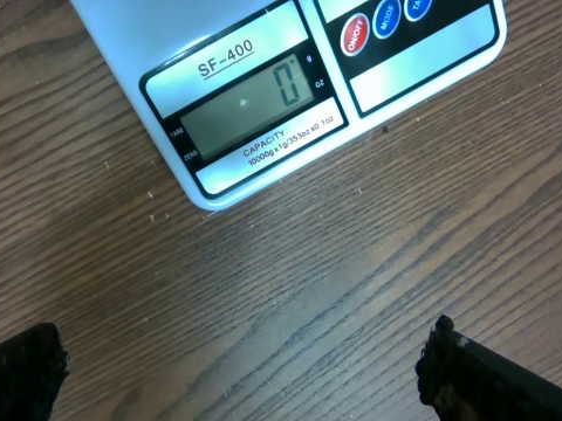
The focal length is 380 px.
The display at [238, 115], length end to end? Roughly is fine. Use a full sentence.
At its longest, the display at [238, 115] measures roughly 5 cm.

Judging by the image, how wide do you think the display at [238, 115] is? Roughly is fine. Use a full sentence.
To fit around the display at [238, 115], the fingers should spread 2 cm.

